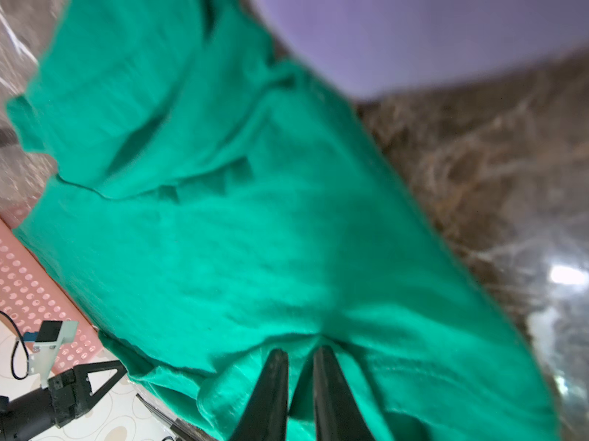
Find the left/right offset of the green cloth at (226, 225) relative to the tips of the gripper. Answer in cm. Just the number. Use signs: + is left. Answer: 2.9
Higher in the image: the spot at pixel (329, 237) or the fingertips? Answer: the spot at pixel (329, 237)
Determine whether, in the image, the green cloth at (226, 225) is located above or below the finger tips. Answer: above
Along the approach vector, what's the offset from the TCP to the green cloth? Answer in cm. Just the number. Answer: 2.1
